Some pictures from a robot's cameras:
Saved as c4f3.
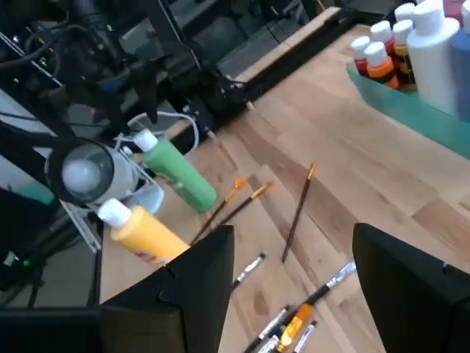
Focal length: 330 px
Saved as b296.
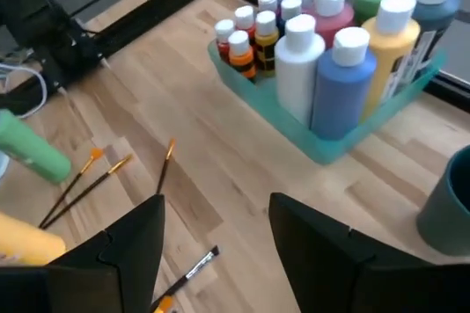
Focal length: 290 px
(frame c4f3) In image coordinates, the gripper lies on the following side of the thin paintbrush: left.
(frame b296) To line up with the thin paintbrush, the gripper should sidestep left.
